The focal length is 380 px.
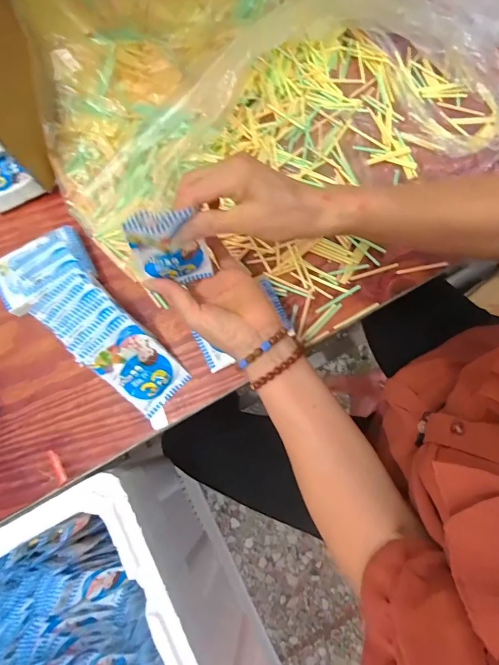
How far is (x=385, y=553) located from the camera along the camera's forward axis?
11.38 inches

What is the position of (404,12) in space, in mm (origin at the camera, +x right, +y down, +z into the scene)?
(197, -405, 447)

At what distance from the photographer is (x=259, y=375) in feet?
1.157

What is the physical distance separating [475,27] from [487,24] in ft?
0.047

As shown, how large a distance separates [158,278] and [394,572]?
0.306m

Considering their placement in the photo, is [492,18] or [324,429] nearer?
[324,429]

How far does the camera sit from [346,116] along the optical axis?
491 millimetres

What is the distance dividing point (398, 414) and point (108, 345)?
0.336 m

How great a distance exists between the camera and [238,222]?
0.299 meters

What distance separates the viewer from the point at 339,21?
1.607ft

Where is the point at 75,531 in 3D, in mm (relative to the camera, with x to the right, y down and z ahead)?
(-187, 215, 446)

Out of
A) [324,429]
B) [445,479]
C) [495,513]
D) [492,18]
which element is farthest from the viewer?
[492,18]

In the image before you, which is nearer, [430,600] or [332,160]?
[430,600]

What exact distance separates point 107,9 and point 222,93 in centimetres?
16.4

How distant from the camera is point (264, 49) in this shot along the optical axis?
1.605 feet

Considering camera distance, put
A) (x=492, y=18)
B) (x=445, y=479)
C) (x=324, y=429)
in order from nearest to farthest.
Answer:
(x=445, y=479) < (x=324, y=429) < (x=492, y=18)

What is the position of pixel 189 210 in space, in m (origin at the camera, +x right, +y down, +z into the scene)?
(-0.046, -0.097, 0.302)

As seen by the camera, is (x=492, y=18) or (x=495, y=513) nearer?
(x=495, y=513)

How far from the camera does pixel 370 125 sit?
48.8 centimetres

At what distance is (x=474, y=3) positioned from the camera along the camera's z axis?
0.444m

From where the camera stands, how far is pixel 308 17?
0.452 m

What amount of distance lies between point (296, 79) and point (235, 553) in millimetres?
1030

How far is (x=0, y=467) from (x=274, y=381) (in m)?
0.336
